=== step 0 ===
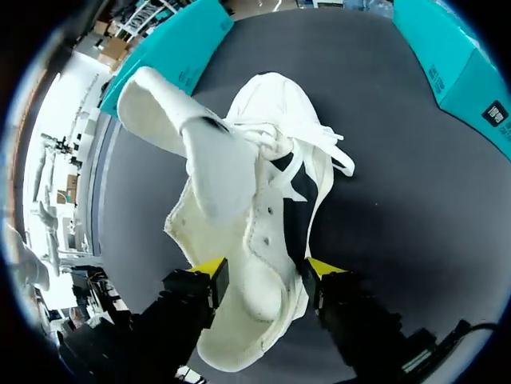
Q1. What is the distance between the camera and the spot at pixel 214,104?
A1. 9.4in.

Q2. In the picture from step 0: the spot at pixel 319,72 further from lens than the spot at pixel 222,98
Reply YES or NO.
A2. NO.

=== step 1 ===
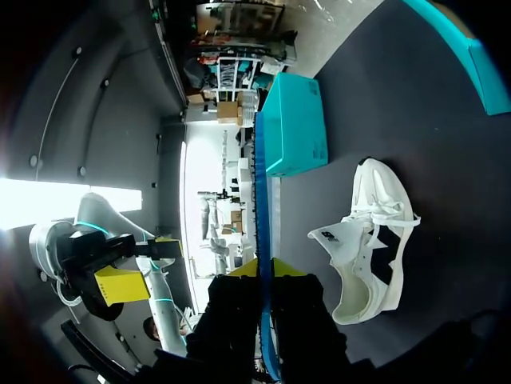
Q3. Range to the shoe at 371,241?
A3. 7.6in.

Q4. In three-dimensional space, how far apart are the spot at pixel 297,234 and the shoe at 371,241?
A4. 19.7in.

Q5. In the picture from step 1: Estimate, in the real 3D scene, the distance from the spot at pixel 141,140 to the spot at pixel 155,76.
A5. 62.5in.

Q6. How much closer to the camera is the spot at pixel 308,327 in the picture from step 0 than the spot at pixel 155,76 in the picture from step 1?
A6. 85.8in.

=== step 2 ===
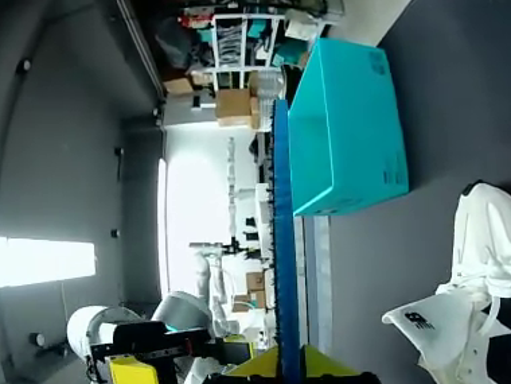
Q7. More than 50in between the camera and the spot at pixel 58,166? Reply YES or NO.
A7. YES.

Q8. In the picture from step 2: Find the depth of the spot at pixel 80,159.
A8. 136.4in.

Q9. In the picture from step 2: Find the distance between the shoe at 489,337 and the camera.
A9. 5.8in.

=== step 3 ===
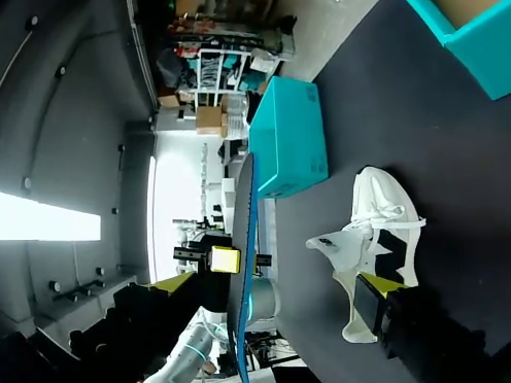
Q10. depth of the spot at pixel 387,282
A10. 3.2in.

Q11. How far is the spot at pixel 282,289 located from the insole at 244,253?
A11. 31.9in.

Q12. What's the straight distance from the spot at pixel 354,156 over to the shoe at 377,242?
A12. 9.0in.

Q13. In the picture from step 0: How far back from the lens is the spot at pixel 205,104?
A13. 9.7in.

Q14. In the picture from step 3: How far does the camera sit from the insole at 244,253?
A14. 6.8in.

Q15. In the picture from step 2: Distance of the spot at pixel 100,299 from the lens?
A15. 143.5in.

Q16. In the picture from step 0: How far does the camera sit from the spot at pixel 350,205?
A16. 6.3in.

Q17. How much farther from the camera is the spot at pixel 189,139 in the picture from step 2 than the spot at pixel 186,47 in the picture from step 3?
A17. 93.0in.

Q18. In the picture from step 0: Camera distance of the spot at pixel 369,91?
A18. 6.2in.

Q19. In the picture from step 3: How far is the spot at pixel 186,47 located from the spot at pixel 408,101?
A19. 132.5in.

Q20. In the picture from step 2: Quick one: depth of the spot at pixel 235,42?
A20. 129.9in.

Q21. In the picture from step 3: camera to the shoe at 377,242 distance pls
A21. 10.3in.

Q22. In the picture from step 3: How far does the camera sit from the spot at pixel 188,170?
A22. 184.3in.

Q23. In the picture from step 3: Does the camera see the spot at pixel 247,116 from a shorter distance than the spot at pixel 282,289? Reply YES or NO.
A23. NO.

